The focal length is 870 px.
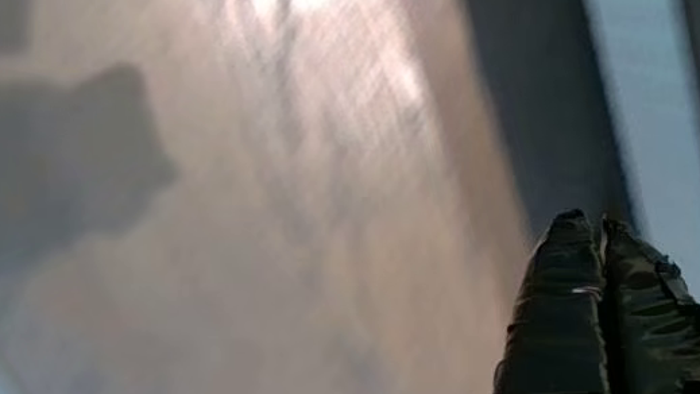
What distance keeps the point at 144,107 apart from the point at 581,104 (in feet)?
1.043

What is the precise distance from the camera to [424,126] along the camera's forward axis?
0.655 metres

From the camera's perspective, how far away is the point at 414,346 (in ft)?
2.264

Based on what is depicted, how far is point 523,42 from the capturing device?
0.656 metres

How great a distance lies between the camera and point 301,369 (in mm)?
677

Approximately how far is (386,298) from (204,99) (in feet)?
0.642

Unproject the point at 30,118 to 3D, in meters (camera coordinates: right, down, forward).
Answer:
(-0.198, -0.047, 0.610)

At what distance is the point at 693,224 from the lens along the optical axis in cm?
44.9

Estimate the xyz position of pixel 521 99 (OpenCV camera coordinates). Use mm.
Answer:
(132, -75, 664)

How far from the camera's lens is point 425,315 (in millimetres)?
687

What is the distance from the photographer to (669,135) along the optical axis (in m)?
0.441

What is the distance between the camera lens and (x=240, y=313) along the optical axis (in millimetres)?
660

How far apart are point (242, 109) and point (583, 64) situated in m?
0.256

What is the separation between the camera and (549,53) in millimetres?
661

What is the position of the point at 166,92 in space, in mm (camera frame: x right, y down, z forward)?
(-116, -67, 621)

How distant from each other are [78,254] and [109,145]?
78 mm

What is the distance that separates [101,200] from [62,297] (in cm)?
7.3
